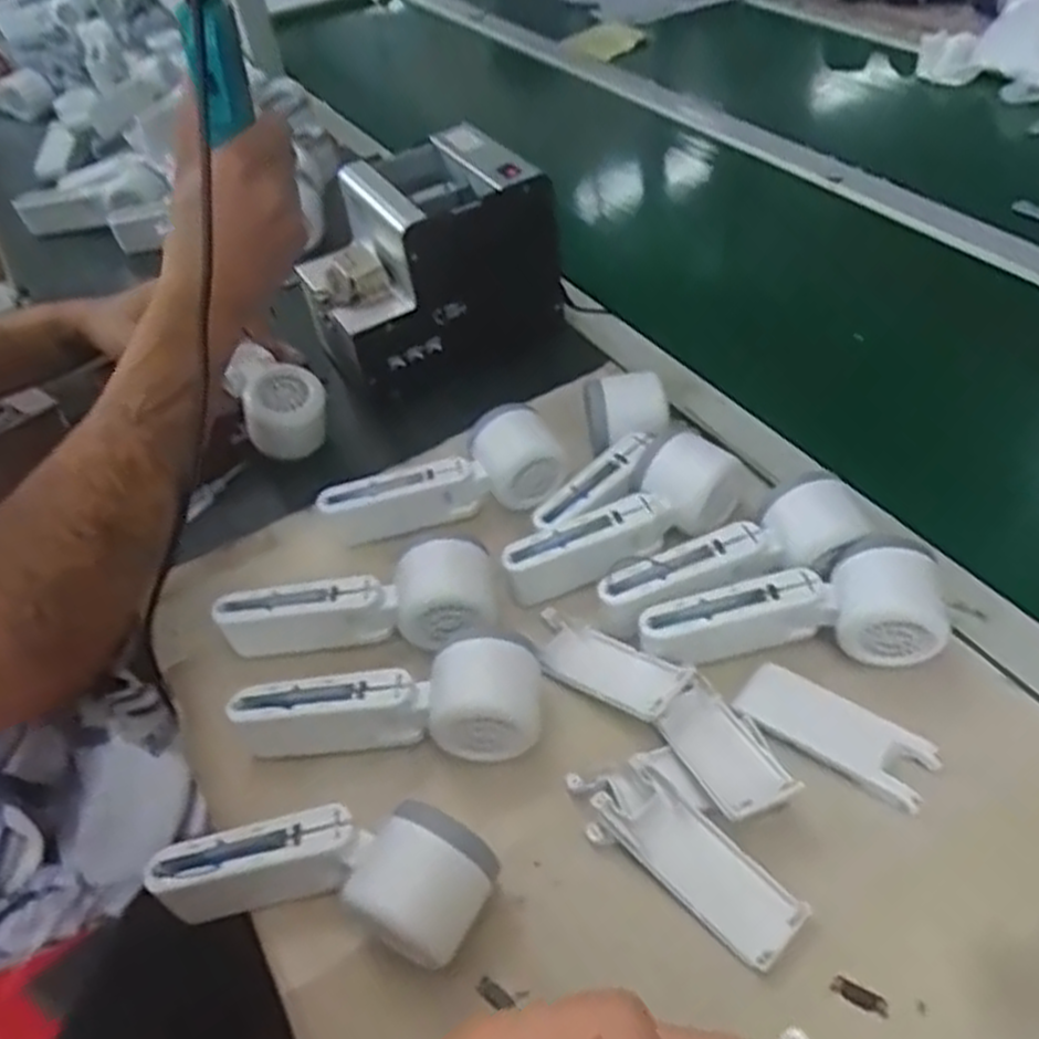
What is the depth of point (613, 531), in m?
0.534
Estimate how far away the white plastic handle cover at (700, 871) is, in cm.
42.3
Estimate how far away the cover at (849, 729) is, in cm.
46.6
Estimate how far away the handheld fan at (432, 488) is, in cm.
59.9
